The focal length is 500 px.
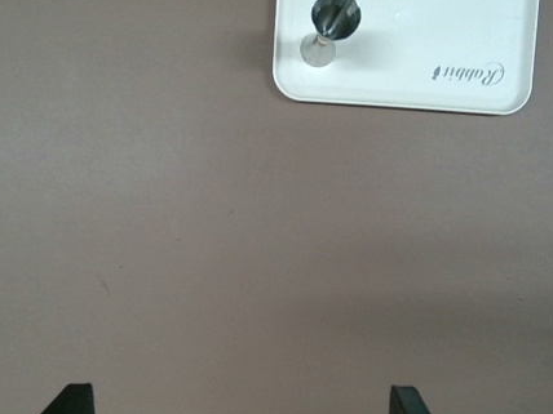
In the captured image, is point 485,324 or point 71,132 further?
point 485,324

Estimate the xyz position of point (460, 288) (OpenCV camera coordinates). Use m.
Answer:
(0.226, 0.100, 0.612)

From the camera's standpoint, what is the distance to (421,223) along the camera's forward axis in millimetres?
606

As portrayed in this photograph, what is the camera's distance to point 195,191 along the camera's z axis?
0.589 m

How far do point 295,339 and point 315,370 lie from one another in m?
0.047

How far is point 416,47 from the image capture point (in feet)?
1.955

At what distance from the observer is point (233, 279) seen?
23.44 inches

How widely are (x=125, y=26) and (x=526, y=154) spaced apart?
498 mm

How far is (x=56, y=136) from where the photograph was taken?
57.7 centimetres

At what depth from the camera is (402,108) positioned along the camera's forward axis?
59.9 cm

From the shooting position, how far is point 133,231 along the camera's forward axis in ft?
1.924

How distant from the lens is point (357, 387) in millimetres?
609

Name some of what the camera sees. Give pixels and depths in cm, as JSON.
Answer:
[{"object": "bottle", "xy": [332, 18], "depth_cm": 47.6}]

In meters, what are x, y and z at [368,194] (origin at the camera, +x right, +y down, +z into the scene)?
(0.110, -0.015, 0.601)

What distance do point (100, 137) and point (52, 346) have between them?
0.836ft

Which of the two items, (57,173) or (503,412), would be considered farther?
(503,412)

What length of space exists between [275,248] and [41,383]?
12.77 inches
